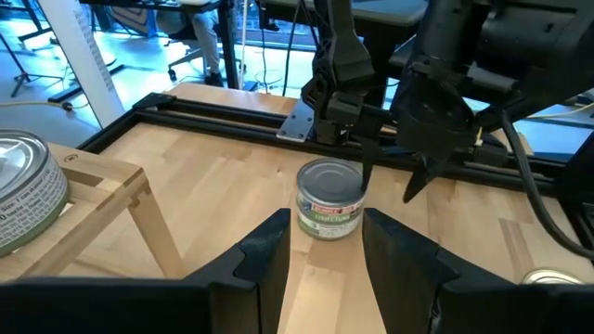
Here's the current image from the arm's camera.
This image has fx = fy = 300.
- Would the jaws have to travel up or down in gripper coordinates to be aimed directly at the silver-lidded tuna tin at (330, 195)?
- Down.
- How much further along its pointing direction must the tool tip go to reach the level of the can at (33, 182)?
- 56 mm.
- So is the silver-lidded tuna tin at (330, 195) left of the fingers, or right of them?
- Right.
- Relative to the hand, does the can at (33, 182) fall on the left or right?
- Left.
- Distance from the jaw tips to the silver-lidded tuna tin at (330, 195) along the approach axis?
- 207 mm.
